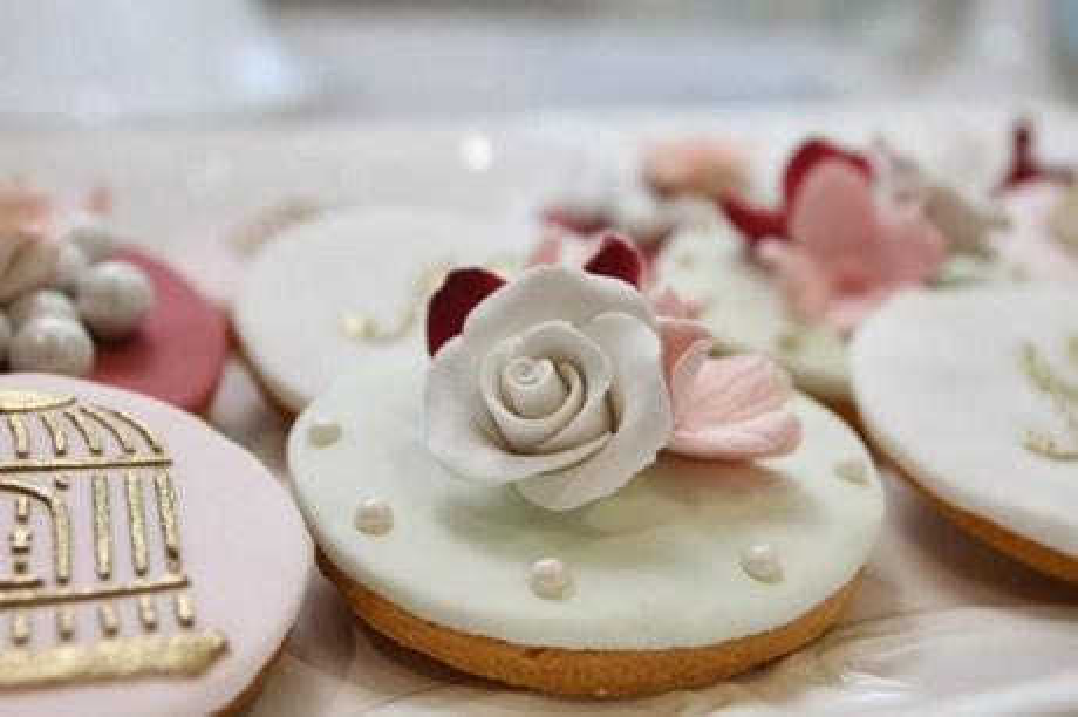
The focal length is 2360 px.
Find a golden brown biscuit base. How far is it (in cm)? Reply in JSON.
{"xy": [587, 661], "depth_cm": 25.7}
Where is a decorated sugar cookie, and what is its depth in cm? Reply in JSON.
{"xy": [584, 488], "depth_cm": 26.3}
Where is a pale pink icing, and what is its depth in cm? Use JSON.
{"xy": [849, 247], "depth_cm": 34.5}
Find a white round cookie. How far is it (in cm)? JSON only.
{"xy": [594, 549], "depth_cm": 26.6}
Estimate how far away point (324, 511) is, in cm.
26.9
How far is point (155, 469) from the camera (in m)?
0.266
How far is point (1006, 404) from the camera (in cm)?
30.5
